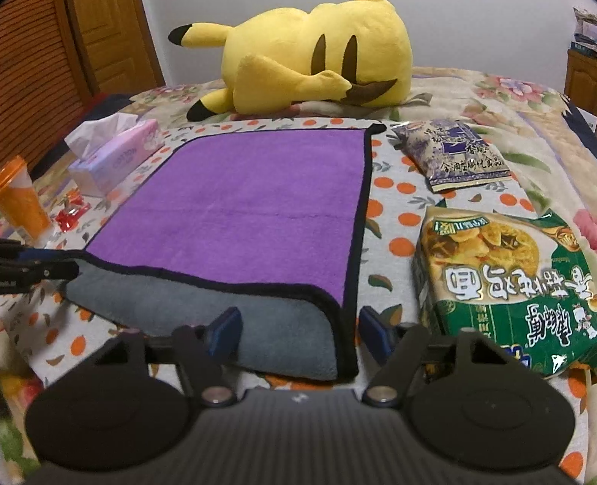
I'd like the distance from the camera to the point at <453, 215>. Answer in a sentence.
The camera sees the point at <453, 215> at a depth of 16.8 cm.
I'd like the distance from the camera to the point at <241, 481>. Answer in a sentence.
The camera sees the point at <241, 481> at a depth of 3.2 cm.
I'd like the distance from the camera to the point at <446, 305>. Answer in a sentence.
The camera sees the point at <446, 305> at a depth of 13.0 cm.
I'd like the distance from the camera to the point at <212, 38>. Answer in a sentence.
The camera sees the point at <212, 38> at a depth of 46.3 cm.
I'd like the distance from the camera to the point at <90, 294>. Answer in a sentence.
The camera sees the point at <90, 294> at a depth of 19.5 cm.
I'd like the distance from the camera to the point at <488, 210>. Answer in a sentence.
The camera sees the point at <488, 210> at a depth of 23.0 cm.
